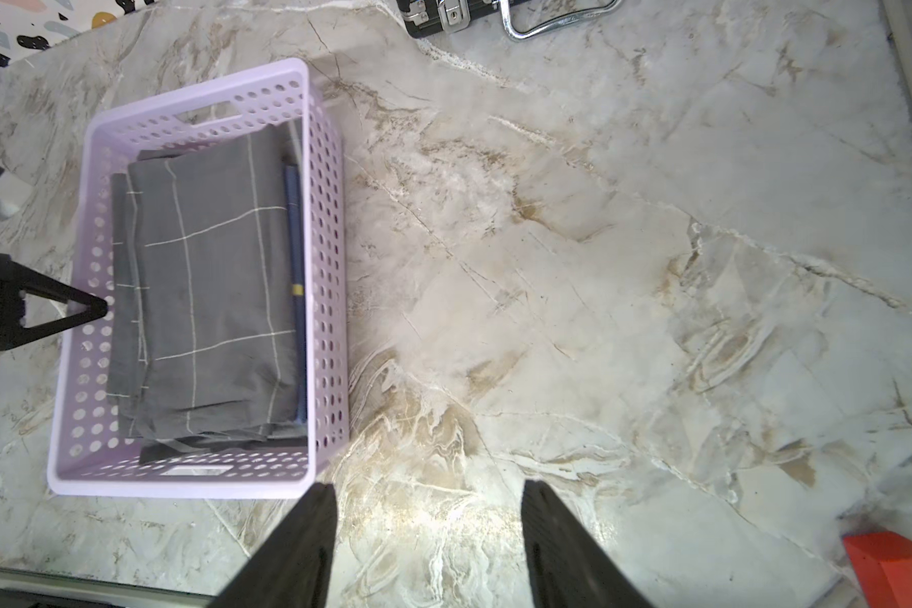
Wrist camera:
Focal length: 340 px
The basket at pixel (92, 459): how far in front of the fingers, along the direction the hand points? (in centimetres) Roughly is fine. 16 centimetres
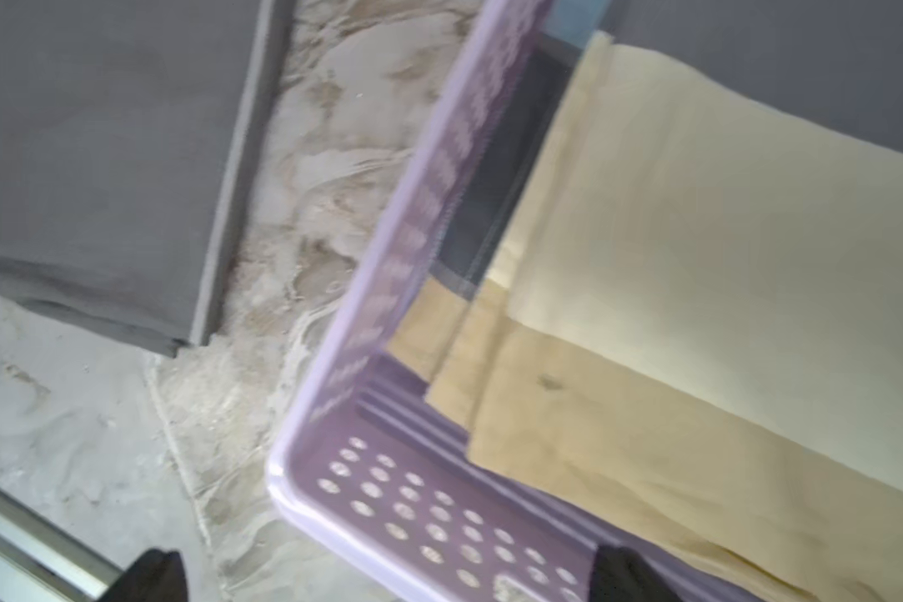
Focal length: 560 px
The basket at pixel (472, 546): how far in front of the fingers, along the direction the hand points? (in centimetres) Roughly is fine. 9 centimetres
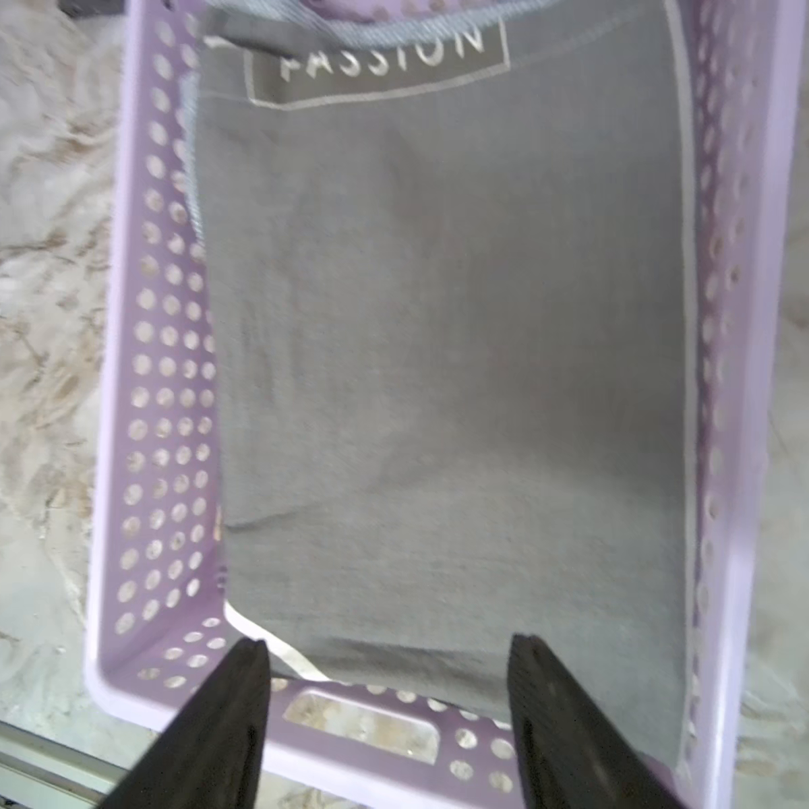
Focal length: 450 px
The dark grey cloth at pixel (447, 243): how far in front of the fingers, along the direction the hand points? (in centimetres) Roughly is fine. 13 centimetres
